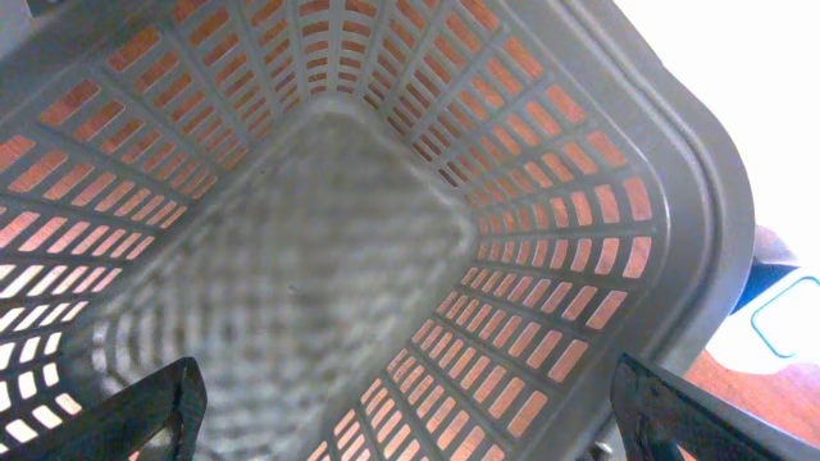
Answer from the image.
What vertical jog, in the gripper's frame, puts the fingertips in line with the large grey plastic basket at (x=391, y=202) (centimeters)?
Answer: 8.6 down
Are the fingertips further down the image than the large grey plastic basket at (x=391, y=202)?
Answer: yes
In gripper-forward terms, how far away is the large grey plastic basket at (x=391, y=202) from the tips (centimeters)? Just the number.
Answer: 31.7
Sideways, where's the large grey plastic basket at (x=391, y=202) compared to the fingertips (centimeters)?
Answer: 2.1 to the left
